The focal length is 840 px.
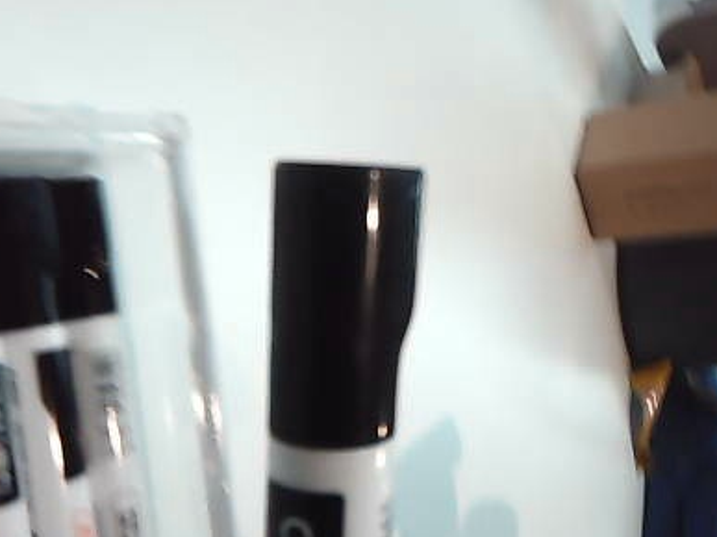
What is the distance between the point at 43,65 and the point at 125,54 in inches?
1.05

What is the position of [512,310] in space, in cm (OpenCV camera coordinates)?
(8.2, 2.2, 44.3)

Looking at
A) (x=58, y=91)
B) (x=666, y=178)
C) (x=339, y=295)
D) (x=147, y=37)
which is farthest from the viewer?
(x=666, y=178)

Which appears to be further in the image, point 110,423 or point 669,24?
point 669,24

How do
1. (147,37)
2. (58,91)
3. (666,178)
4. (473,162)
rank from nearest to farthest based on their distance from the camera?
(58,91) < (147,37) < (473,162) < (666,178)

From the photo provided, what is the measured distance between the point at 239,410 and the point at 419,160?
0.513 ft

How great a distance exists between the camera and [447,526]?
1.184 feet

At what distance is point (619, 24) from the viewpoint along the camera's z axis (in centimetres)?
69.1

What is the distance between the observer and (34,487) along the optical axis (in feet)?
0.57

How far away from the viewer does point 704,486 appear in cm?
64.4

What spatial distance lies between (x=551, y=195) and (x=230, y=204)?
0.987 ft

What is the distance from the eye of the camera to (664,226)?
557 mm

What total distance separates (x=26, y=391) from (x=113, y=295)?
3.1 cm

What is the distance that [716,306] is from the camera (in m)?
0.61

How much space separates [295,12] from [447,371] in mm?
167

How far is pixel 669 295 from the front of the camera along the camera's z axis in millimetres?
622

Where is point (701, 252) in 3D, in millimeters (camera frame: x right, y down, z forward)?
(253, -12, 611)

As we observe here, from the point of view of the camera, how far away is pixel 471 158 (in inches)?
16.22

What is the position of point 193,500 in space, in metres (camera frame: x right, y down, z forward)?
(-0.041, 0.059, 0.213)

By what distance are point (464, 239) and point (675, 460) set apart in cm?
37.0

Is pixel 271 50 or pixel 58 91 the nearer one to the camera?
pixel 58 91

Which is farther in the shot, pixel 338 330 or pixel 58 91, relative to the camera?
pixel 58 91

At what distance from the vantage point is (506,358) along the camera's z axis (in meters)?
0.43
